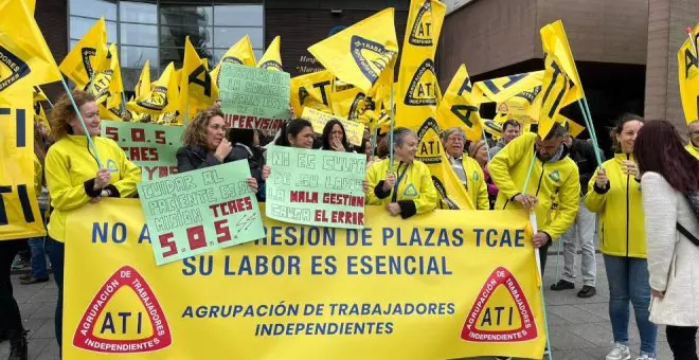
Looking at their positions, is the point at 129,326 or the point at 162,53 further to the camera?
the point at 162,53

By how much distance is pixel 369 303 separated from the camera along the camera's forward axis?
3947 millimetres

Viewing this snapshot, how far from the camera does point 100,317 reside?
357 centimetres

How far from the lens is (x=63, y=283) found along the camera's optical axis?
3.71 metres

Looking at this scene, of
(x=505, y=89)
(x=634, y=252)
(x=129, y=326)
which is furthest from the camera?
(x=505, y=89)

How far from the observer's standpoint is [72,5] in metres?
22.8

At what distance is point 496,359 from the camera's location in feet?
15.0

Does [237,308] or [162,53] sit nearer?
[237,308]

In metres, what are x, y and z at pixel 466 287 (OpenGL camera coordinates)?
(0.86, -0.79, -4.09)

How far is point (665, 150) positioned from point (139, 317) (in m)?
3.47

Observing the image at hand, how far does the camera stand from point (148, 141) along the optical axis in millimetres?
5746

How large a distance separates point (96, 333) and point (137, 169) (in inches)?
49.3

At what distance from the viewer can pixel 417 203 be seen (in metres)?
4.12

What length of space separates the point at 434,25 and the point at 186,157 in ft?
7.85

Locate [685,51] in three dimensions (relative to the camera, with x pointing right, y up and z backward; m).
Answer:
(3.35, 1.28, -5.54)

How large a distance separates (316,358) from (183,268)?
1089mm

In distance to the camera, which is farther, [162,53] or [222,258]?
[162,53]

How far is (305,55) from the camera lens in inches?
961

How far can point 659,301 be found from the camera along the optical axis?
340 cm

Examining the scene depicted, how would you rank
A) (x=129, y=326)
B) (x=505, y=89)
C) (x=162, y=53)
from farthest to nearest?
1. (x=162, y=53)
2. (x=505, y=89)
3. (x=129, y=326)

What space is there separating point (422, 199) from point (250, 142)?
197cm

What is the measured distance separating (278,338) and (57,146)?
6.50ft

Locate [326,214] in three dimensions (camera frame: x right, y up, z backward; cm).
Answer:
(-16, -24, -394)
